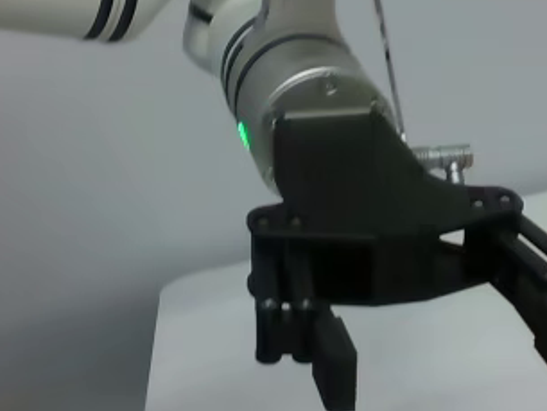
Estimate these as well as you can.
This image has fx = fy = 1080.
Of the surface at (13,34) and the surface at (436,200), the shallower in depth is the surface at (436,200).
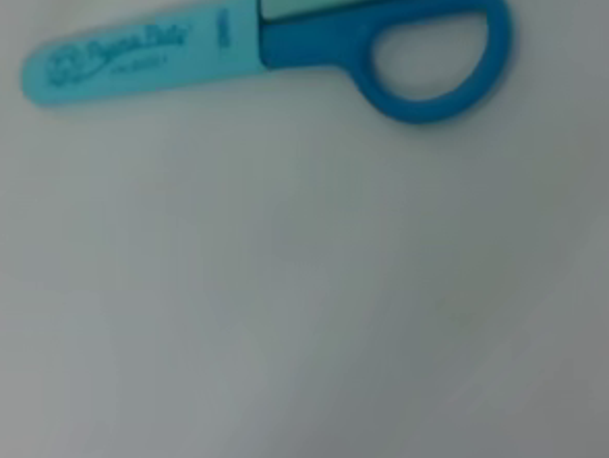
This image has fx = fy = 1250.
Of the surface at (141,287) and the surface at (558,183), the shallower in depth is the surface at (558,183).
